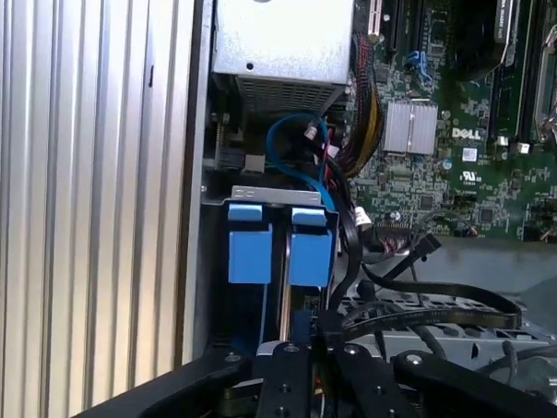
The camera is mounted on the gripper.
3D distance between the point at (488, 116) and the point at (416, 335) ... 8 in
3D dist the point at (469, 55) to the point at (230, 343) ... 11 in
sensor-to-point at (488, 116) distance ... 12 in
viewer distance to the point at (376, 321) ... 7 in
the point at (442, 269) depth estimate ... 13 in
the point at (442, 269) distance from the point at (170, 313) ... 10 in
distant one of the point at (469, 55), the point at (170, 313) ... the point at (170, 313)
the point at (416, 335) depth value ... 10 in
